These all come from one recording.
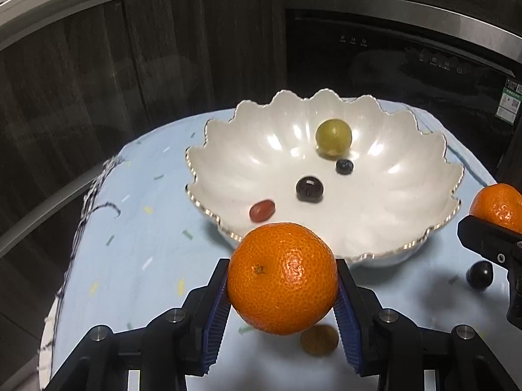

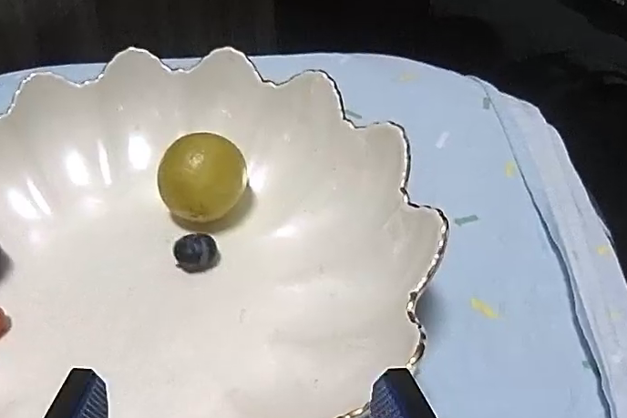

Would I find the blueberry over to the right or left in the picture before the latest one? Right
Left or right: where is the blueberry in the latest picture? Left
